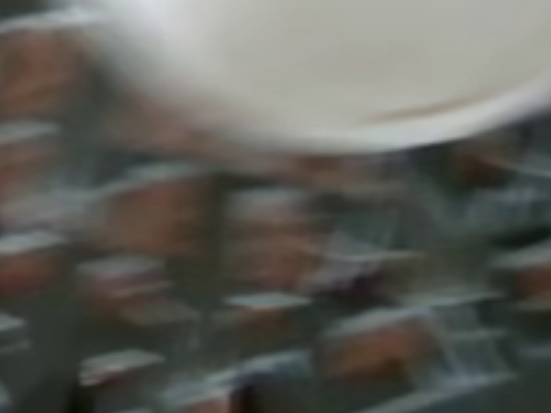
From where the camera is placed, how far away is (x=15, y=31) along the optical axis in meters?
0.241

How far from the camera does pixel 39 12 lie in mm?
237

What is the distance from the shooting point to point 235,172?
0.863 ft

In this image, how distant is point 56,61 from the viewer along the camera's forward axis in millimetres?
246

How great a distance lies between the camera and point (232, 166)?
0.262 m
